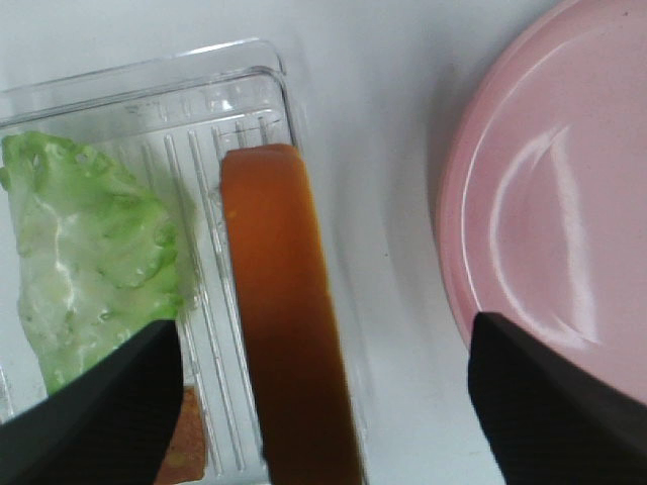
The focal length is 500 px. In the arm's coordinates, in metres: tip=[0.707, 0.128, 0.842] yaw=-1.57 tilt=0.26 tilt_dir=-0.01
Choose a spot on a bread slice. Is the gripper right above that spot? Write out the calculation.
Bread slice: pixel (288, 333)
Spot straight below the gripper: (321, 351)
Gap right in the image ≈ -0.007 m
Gap up in the image ≈ 0.013 m
Image right, in the arm's axes = (cos(yaw), sin(yaw)) = (cos(-1.57), sin(-1.57)) = (0.001, -1.000)
Image up, in the arm's axes = (-sin(yaw), cos(yaw)) = (1.000, 0.001)
Move = gap right × image right + gap up × image up = -0.007 × (0.001, -1.000) + 0.013 × (1.000, 0.001) = (0.013, 0.007) m
Target = tip + move = (0.707, 0.128) + (0.013, 0.007) = (0.720, 0.135) m
Length of the move = √(0.013² + 0.007²) = 0.015 m
Lined up (within 0.02 m)? 0.015 < 0.02, so yes
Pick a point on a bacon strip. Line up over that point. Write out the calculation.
Bacon strip: pixel (187, 451)
Spot straight below the gripper: (321, 351)
Gap right in the image ≈ -0.057 m
Gap up in the image ≈ -0.087 m
Image right, in the arm's axes = (cos(yaw), sin(yaw)) = (cos(-1.57), sin(-1.57)) = (0.001, -1.000)
Image up, in the arm's axes = (-sin(yaw), cos(yaw)) = (1.000, 0.001)
Move = gap right × image right + gap up × image up = -0.057 × (0.001, -1.000) + (-0.087) × (1.000, 0.001) = (-0.087, 0.057) m
Target = tip + move = (0.707, 0.128) + (-0.087, 0.057) = (0.620, 0.185) m
Length of the move = √((-0.087)² + 0.057²) = 0.104 m
Lined up already (within 0.02 m)? 0.104 ≥ 0.02, so no
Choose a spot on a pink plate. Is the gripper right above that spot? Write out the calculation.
Pink plate: pixel (545, 222)
Spot straight below the gripper: (321, 351)
Gap right in the image ≈ 0.102 m
Gap up in the image ≈ 0.022 m
Image right, in the arm's axes = (cos(yaw), sin(yaw)) = (cos(-1.57), sin(-1.57)) = (0.001, -1.000)
Image up, in the arm's axes = (-sin(yaw), cos(yaw)) = (1.000, 0.001)
Move = gap right × image right + gap up × image up = 0.102 × (0.001, -1.000) + 0.022 × (1.000, 0.001) = (0.022, -0.102) m
Target = tip + move = (0.707, 0.128) + (0.022, -0.102) = (0.729, 0.026) m
Length of the move = √(0.022² + (-0.102)²) = 0.104 m
Lined up (within 0.02 m)? 0.104 ≥ 0.02, so no
